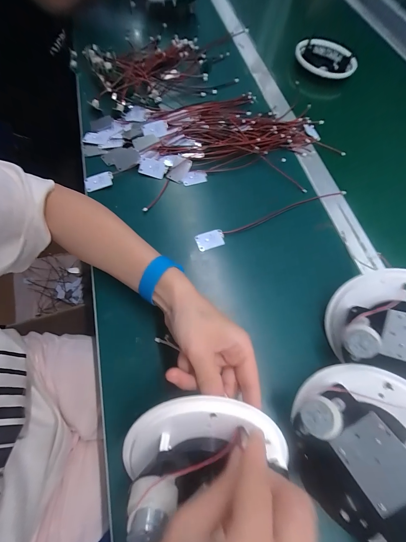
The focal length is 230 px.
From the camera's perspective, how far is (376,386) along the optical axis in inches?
8.60

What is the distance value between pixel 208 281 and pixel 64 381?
26.9cm

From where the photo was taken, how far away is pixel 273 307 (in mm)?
305

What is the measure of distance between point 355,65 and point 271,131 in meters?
0.293

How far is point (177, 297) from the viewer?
21.3 centimetres

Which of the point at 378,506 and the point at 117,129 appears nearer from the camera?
the point at 378,506

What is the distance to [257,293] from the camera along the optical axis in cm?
31.0

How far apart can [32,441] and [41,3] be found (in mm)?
735

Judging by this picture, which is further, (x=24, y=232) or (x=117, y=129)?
(x=117, y=129)

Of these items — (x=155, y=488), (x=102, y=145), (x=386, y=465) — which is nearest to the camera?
(x=155, y=488)

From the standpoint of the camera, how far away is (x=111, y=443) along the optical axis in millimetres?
229

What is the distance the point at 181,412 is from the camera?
0.168 m

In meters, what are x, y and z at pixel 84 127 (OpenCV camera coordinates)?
(-0.196, -0.237, 0.383)

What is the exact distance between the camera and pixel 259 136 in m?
0.393

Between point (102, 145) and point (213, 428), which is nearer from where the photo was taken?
point (213, 428)

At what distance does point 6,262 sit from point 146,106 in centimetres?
33.6

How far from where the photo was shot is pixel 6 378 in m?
0.228

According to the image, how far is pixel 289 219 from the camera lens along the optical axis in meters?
0.341

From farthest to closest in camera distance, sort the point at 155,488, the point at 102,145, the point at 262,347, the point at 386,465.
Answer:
the point at 102,145 → the point at 262,347 → the point at 386,465 → the point at 155,488

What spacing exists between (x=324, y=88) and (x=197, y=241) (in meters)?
0.488

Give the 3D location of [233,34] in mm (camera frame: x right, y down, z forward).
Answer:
(72, -559, 550)

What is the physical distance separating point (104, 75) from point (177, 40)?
22.3cm

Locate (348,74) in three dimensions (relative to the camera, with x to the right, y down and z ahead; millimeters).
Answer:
(310, -416, 496)
